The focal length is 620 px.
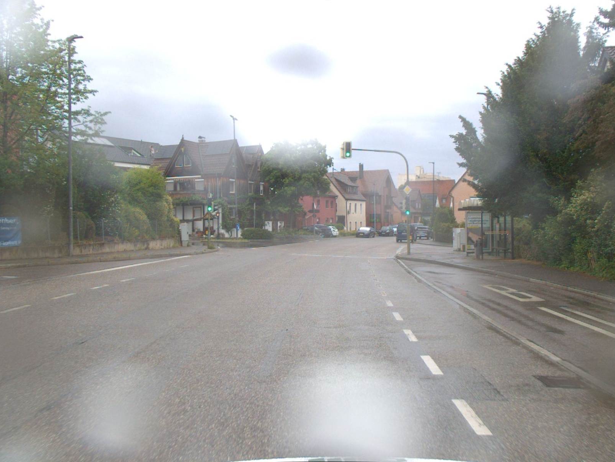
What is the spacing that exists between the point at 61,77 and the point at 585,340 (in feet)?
72.1

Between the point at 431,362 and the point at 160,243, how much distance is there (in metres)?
30.8

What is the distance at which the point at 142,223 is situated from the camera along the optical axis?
34.3 metres

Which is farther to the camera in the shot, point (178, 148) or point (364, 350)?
point (178, 148)

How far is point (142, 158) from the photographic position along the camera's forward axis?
79624 mm

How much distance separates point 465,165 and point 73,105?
16.7 metres

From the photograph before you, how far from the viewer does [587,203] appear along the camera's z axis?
17508mm

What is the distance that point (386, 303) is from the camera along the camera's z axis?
13155 millimetres

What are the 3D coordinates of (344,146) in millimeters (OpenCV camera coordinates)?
(2293, -4960, 37952)

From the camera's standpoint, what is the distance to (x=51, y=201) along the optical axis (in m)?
25.0

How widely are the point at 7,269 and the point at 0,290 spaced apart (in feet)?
18.2

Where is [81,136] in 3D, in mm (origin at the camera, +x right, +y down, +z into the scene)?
(-9314, -3688, 25842)

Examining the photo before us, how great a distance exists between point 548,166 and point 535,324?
41.5 feet

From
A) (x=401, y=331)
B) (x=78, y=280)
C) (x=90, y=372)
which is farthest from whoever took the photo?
(x=78, y=280)

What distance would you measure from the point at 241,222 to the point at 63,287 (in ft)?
167

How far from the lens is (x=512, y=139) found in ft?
71.1

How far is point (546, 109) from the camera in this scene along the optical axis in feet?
71.8

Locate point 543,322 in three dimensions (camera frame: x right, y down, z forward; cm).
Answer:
(401, 148, 1043)

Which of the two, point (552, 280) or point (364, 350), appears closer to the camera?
point (364, 350)

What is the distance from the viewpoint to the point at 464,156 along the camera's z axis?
25.1 m

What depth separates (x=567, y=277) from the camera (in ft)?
58.3

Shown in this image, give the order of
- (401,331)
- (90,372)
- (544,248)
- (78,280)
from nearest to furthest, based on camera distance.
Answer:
(90,372)
(401,331)
(78,280)
(544,248)

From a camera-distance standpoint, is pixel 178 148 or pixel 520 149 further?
pixel 178 148
